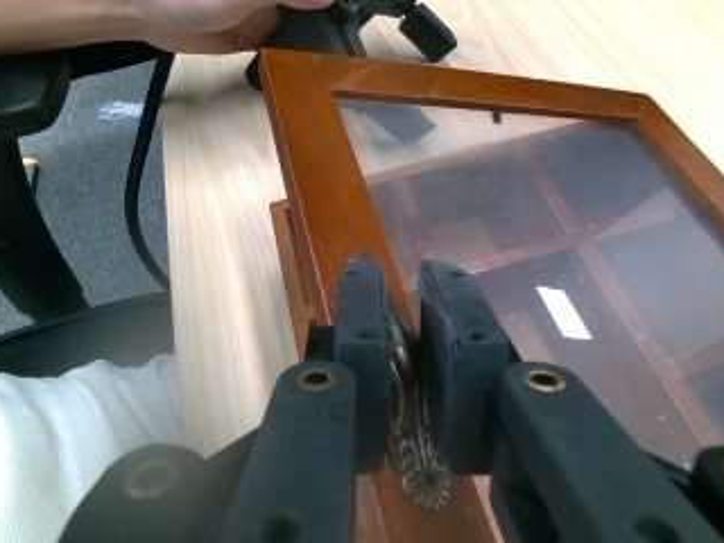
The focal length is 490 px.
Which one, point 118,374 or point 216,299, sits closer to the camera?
point 216,299

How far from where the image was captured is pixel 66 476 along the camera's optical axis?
28.4cm

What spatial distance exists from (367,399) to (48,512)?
267 millimetres

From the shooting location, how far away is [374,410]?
0.265 ft

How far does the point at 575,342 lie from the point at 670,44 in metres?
0.308

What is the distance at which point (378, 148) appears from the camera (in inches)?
7.94

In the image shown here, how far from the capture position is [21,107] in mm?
291

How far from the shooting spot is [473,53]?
0.379 meters

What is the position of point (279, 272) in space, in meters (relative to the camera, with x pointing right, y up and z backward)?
(-0.048, -0.001, -0.285)

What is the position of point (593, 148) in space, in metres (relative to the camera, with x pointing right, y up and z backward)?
(0.117, 0.063, -0.250)

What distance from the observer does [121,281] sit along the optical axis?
1.100 m

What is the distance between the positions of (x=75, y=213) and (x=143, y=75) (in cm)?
55.6

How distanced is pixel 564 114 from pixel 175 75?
0.305 metres

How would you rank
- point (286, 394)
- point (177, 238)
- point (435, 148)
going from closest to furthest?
point (286, 394)
point (435, 148)
point (177, 238)

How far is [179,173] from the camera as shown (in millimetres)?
336

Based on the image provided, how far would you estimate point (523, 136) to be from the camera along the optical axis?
23.9 centimetres

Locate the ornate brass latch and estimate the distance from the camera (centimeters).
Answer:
[410, 453], 9.3 centimeters

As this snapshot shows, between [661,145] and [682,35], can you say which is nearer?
[661,145]
